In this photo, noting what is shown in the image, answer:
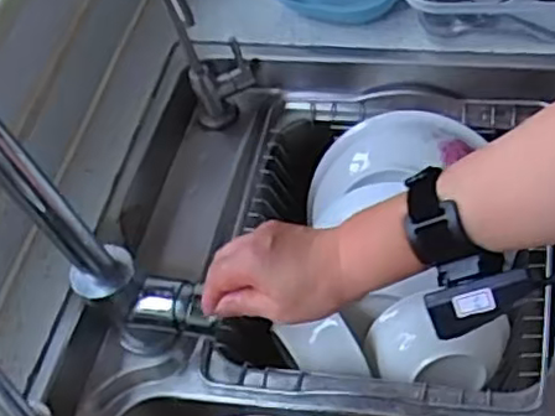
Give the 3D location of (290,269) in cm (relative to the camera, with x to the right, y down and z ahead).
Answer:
(1.0, 3.9, 48.6)

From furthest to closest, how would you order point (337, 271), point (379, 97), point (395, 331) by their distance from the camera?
point (379, 97)
point (395, 331)
point (337, 271)

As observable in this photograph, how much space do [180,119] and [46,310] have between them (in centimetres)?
22.7

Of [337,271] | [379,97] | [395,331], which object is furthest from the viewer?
[379,97]

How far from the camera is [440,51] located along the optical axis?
0.72 meters

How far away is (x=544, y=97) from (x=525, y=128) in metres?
0.32

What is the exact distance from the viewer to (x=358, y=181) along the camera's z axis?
2.293ft

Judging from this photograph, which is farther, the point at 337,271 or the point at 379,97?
the point at 379,97

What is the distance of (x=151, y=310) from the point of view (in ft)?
1.99

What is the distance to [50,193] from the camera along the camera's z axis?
0.52m

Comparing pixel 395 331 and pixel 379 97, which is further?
pixel 379 97

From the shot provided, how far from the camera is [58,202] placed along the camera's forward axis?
52.2 centimetres

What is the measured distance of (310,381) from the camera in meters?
0.61

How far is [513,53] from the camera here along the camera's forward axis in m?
0.69

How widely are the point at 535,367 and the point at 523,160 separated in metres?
0.24

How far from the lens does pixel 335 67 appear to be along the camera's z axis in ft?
2.47

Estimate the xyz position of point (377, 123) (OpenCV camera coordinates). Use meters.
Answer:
(0.099, -0.082, 0.741)

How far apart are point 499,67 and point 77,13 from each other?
41.1 cm

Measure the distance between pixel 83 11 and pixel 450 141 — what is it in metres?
0.38

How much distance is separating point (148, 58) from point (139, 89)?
40 millimetres

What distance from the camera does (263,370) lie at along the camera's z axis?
0.63 m

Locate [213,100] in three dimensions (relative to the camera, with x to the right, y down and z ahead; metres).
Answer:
(-0.056, -0.102, 0.767)

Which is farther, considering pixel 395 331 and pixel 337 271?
pixel 395 331
